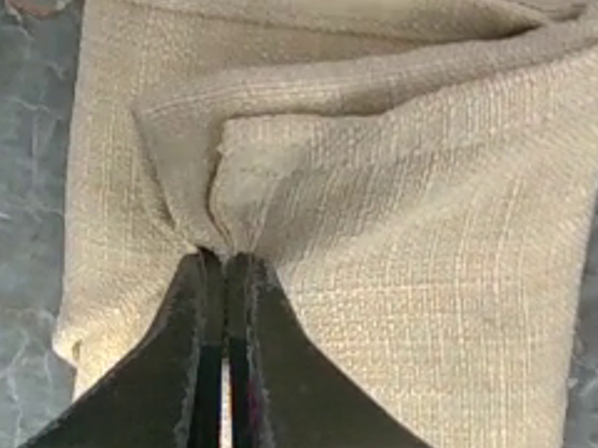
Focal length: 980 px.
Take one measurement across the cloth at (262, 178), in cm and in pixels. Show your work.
Physical span ≈ 8.8 cm
Edge pixels: (70, 146), (586, 232)
Apparent span = sqrt((586 - 70)^2 + (232 - 146)^2) = 523 px
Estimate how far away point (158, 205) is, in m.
0.160
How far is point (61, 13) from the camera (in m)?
0.169
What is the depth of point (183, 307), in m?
0.120
